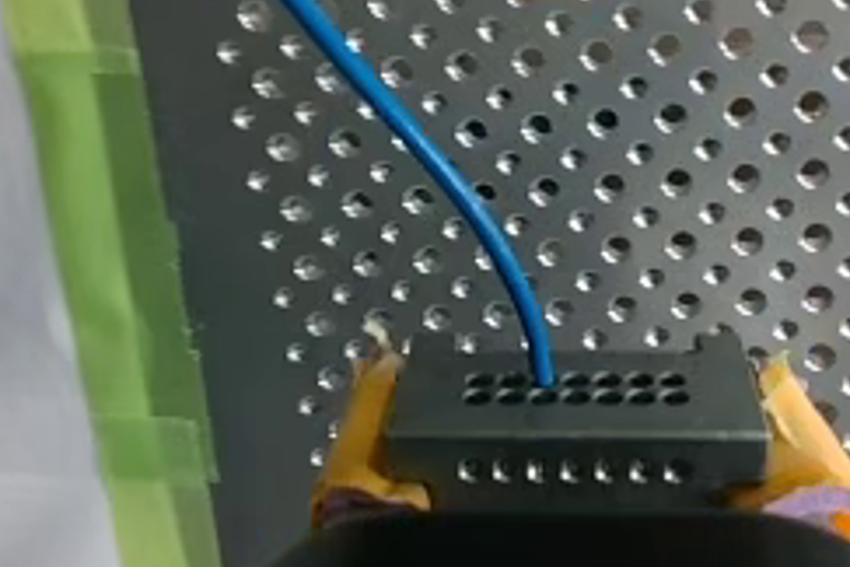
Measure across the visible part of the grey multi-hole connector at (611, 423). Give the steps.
True span ≈ 4.0 cm
Edge pixels: (390, 423), (764, 423)
Span in the image = 764 − 390 = 374 px
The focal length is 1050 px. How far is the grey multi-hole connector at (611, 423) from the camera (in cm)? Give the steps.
Depth = focal length × true span / span in the image = 1050 × 4.0 / 374 = 11.2 cm
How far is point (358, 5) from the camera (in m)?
0.308
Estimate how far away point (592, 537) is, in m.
0.081
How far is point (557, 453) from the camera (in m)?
0.110
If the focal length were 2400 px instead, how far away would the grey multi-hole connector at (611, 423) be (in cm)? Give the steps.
Depth = focal length × true span / span in the image = 2400 × 4.0 / 374 = 25.7 cm
